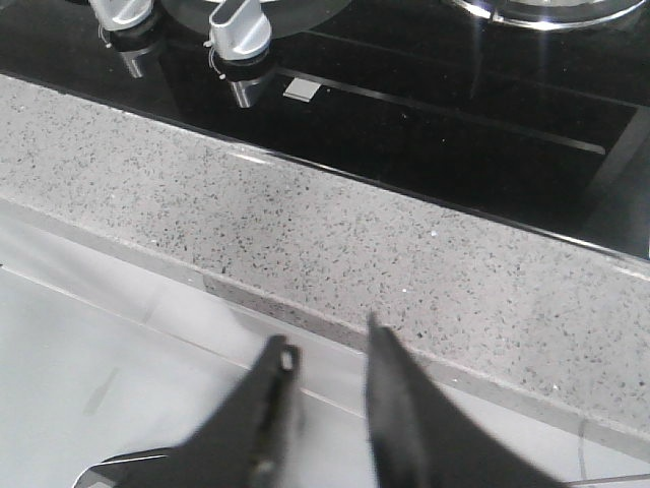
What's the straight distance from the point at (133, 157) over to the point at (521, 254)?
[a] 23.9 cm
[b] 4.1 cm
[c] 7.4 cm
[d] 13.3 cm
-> [a] 23.9 cm
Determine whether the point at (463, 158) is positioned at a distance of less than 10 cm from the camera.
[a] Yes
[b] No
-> [b] No
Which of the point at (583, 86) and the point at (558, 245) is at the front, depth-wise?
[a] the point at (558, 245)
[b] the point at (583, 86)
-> [a] the point at (558, 245)
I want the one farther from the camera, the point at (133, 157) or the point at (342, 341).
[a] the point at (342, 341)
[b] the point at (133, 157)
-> [b] the point at (133, 157)
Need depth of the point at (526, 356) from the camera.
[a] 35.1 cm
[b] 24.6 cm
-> [b] 24.6 cm
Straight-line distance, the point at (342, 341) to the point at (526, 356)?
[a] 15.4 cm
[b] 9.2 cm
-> [b] 9.2 cm
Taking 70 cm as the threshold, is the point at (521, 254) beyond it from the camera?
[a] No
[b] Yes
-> [a] No
